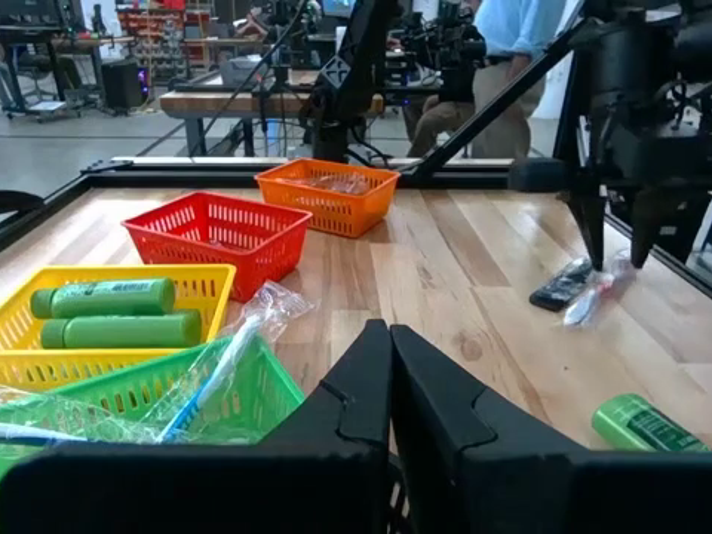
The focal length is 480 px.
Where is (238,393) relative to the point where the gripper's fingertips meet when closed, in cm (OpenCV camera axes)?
(-7.7, 5.5, 17.2)

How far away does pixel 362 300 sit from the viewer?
46.4cm

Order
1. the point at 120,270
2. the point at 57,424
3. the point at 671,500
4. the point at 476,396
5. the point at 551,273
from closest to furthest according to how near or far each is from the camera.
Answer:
the point at 671,500 → the point at 476,396 → the point at 57,424 → the point at 120,270 → the point at 551,273

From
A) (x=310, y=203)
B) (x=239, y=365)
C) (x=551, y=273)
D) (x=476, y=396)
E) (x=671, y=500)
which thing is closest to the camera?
(x=671, y=500)

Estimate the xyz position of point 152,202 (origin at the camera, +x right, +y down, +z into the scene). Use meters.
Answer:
(-0.311, -0.098, 0.722)

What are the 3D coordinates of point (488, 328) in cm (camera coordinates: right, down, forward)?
(11.5, 5.4, 42.1)

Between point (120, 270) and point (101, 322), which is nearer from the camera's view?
point (101, 322)

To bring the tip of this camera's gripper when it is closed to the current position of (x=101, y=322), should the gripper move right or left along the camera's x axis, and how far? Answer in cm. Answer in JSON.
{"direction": "left", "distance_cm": 18.5}

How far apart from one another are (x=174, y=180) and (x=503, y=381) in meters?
0.643

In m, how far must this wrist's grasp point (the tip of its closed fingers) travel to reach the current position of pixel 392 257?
0.445

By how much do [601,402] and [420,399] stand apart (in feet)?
1.050

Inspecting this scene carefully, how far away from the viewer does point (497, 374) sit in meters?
0.366

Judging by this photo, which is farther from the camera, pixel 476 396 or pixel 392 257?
pixel 392 257

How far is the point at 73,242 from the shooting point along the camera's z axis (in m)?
0.586

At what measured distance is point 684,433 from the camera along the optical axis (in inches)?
10.89

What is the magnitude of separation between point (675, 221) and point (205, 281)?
833 mm

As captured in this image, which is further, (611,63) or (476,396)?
(611,63)

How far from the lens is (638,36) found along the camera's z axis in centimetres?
38.9

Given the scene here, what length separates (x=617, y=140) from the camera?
39.6 cm

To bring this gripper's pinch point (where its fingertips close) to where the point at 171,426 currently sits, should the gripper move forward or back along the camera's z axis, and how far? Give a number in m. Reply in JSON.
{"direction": "forward", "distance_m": 0.130}

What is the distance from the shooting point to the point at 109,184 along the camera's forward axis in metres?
0.794

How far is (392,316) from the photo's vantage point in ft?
1.440

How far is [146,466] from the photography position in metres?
0.034

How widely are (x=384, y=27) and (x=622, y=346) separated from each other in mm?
474

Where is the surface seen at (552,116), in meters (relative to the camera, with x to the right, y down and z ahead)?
(0.329, -0.252, 0.814)

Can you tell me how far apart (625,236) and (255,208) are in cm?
46.4

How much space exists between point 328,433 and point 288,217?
1.563ft
